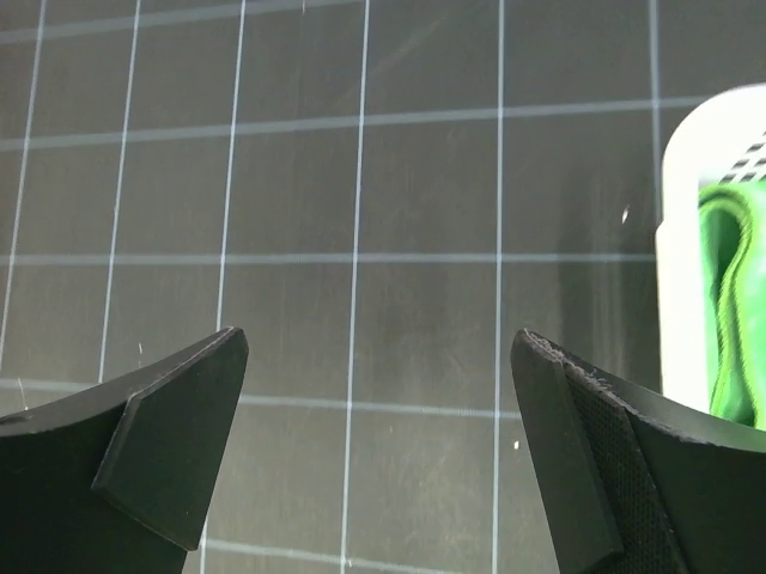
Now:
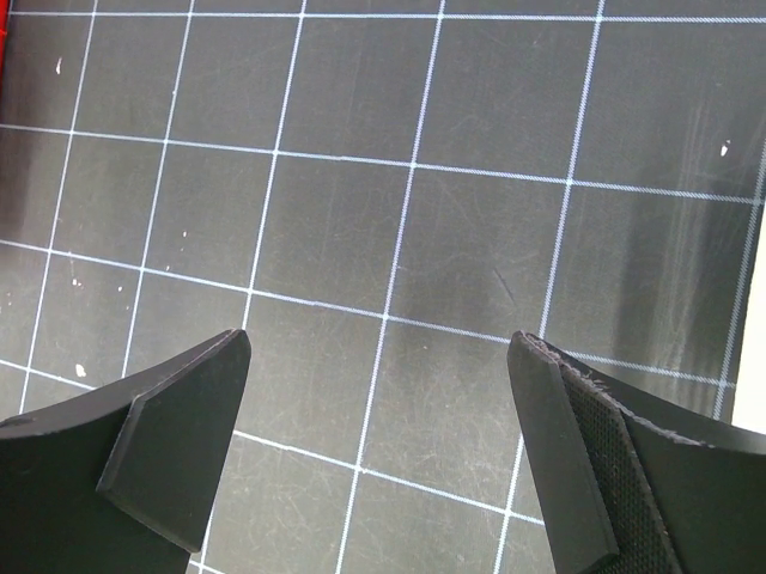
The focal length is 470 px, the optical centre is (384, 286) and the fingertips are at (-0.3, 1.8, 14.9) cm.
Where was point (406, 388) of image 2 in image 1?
[379, 472]
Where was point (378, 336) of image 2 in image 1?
[345, 425]
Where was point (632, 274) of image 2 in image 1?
[568, 335]
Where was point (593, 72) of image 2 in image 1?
[503, 159]
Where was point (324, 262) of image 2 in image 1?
[283, 359]
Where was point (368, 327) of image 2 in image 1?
[333, 417]
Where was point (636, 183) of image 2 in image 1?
[557, 251]
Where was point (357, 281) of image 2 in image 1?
[317, 373]
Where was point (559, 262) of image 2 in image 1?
[502, 332]
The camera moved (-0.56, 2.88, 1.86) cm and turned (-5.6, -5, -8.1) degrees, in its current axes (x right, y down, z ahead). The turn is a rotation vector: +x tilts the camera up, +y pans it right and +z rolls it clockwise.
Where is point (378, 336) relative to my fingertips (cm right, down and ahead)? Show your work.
In image 1: (345, 425)
Lens distortion: small
Corrected for the turn = (345, 425) rotated by (5.6, 5, 8.1) degrees = (371, 372)
Parallax in y = 372 - 336 = 36 px
Pixels from centre = 372 - 286 = 86 px
Depth = (focal length * move down - pixels from centre * move ahead) / parallax = (470 * 2.88 - 86 * 1.86) / 36 = (1353.6 - 159.96) / 36 = 1193.64 / 36 = 33.2 cm
Right of the camera = (x - centre x) * depth / focal length = (378 - 384) * 33.2 / 470 = -0.4 cm
Down from the camera = (y - centre y) * depth / focal length = (336 - 286) * 33.2 / 470 = 3.5 cm
Offset = (right, down, depth) - fingertips = (-0.4, 3.5, 33.2) - (-0.3, 1.8, 14.9) = (-0.1, 1.7, 18.3) cm
Is that point where the fingertips would close? no
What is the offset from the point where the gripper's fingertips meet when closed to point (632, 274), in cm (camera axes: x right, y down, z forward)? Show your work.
In image 1: (568, 335)
Lens distortion: small
Corrected for the turn = (568, 335) rotated by (5.6, 5, 8.1) degrees = (609, 319)
Parallax in y = 319 - 274 = 45 px
Pixels from centre = 319 - 286 = 33 px
Depth = (focal length * move down - pixels from centre * move ahead) / parallax = (470 * 2.88 - 33 * 1.86) / 45 = (1353.6 - 61.38) / 45 = 1292.22 / 45 = 28.7 cm
Right of the camera ~ 15.3 cm
Down from the camera ~ -0.7 cm
Offset = (right, down, depth) - fingertips = (15.3, -0.7, 28.7) - (-0.3, 1.8, 14.9) = (15.6, -2.5, 13.8) cm
Is that point where the fingertips would close? no
